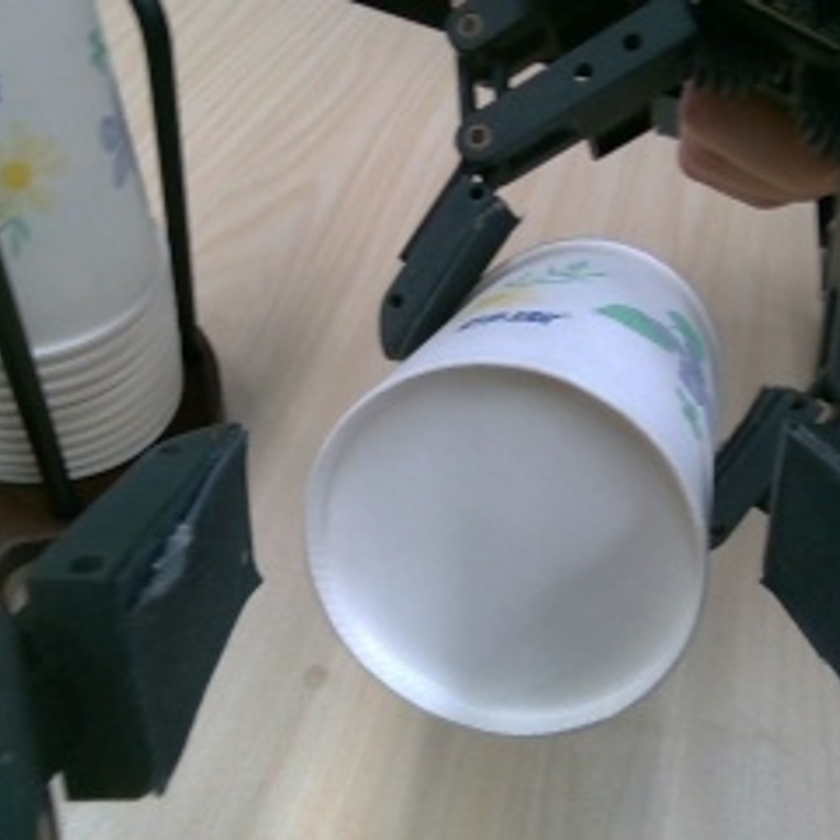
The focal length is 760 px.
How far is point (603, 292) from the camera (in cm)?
12.5
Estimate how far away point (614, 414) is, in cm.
8.9
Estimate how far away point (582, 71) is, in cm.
14.5
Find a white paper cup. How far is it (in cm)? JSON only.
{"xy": [512, 477], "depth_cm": 9.6}
